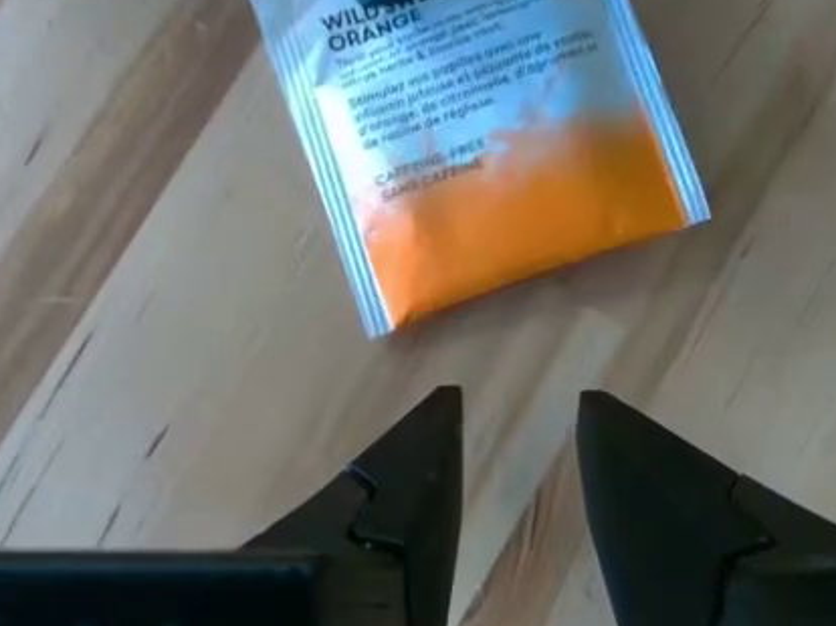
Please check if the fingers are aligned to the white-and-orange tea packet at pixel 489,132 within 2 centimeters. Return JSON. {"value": false}
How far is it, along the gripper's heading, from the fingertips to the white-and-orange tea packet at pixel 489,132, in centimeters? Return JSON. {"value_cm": 2.2}
